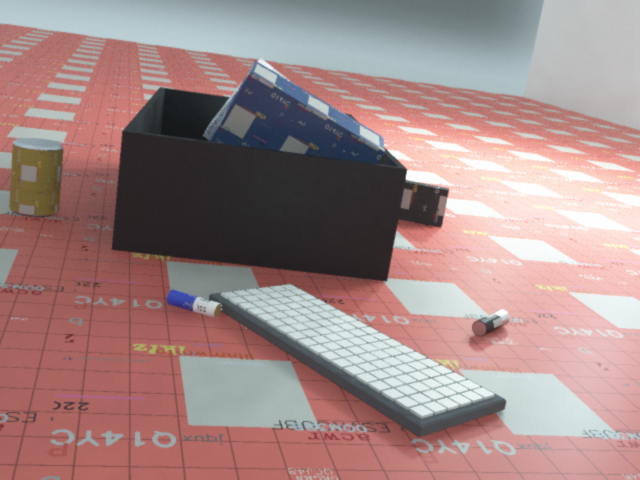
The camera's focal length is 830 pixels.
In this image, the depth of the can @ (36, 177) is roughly 124.3 cm.
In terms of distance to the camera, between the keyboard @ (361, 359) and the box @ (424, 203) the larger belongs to the box.
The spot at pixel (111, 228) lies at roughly 126.8 cm from the camera.
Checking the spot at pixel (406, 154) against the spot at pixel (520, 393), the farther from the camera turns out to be the spot at pixel (406, 154).
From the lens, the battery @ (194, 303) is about 97.7 cm away.
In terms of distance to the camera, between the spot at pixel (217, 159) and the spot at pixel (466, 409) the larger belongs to the spot at pixel (217, 159).
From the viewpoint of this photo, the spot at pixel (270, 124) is 119.7 cm away.
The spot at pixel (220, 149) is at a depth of 114.2 cm.
